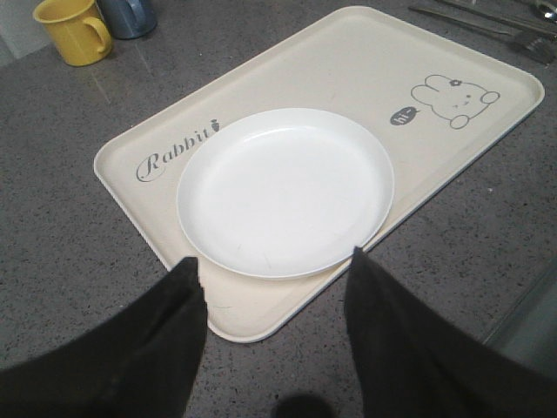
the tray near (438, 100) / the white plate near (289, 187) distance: 178 millimetres
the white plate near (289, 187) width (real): 180 millimetres
